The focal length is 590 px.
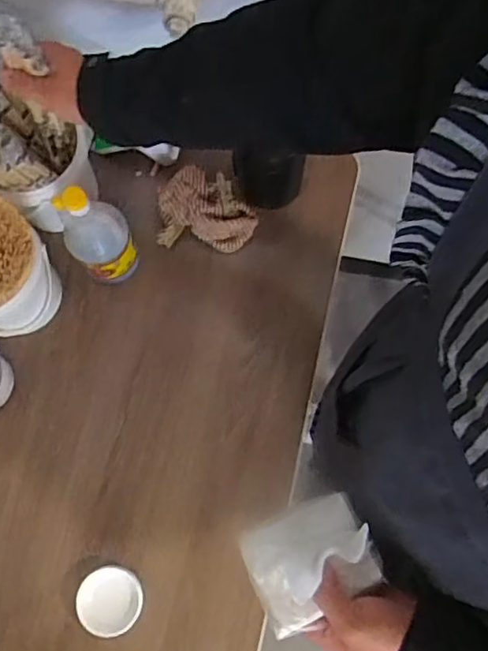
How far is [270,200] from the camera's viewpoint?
0.960m

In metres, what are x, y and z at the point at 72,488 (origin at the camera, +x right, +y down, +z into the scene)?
(-0.254, 0.242, 0.864)

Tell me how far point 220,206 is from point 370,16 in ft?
1.822

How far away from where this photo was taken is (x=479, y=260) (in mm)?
299

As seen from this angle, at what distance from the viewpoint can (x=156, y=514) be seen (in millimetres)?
857

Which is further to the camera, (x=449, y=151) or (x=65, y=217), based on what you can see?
(x=65, y=217)

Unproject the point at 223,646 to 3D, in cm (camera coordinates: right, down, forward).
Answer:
(-2.8, 44.4, 79.6)

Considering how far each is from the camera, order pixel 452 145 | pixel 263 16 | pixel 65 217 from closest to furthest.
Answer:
1. pixel 452 145
2. pixel 263 16
3. pixel 65 217

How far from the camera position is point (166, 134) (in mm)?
614

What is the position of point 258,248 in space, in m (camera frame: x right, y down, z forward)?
(0.029, -0.145, 1.128)

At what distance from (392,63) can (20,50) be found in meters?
0.428

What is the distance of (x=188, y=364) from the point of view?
35.40 inches

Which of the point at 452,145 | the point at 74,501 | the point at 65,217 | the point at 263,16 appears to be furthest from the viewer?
the point at 74,501

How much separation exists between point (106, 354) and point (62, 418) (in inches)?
4.55

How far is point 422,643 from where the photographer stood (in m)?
0.431

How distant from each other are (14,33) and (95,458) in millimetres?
562

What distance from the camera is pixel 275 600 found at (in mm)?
455

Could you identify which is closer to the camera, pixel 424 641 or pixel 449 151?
pixel 449 151

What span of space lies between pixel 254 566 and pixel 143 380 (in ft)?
1.534

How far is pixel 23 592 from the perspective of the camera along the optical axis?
0.833 m

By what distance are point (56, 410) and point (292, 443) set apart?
361 millimetres

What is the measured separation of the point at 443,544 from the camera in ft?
1.343

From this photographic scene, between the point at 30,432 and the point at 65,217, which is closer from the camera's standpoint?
the point at 65,217
